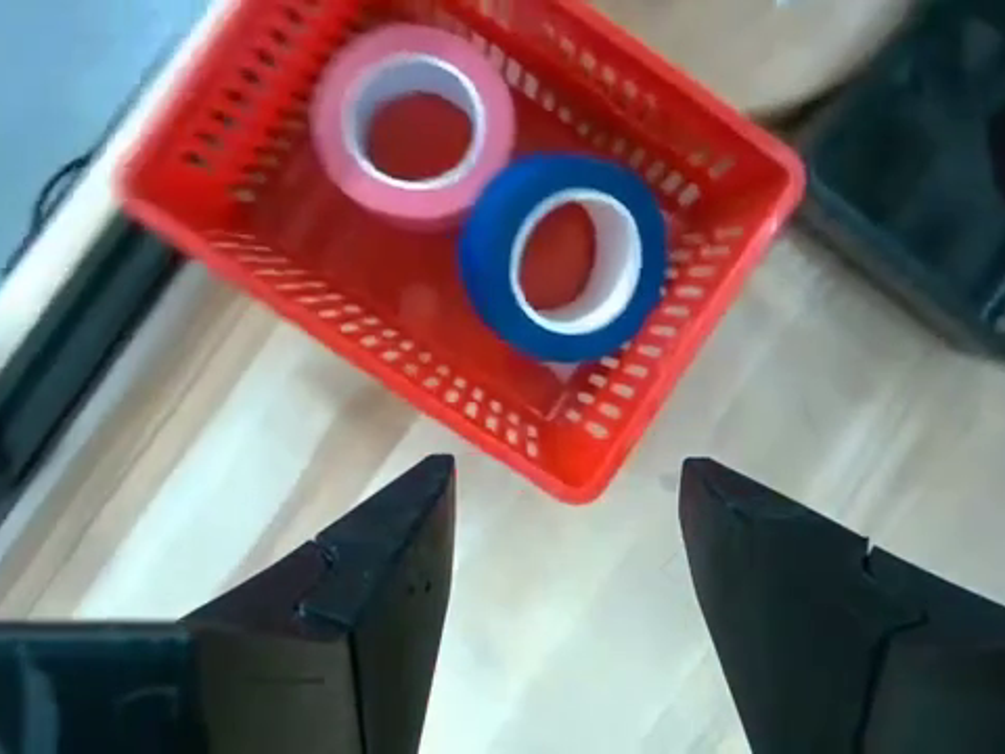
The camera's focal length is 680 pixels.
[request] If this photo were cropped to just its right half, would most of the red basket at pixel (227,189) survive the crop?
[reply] no
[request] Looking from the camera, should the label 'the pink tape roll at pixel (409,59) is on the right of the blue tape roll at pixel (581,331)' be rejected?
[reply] yes
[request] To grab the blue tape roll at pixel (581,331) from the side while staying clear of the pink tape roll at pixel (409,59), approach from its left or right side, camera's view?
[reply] right
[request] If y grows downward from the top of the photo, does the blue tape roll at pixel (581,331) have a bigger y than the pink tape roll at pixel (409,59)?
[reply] yes
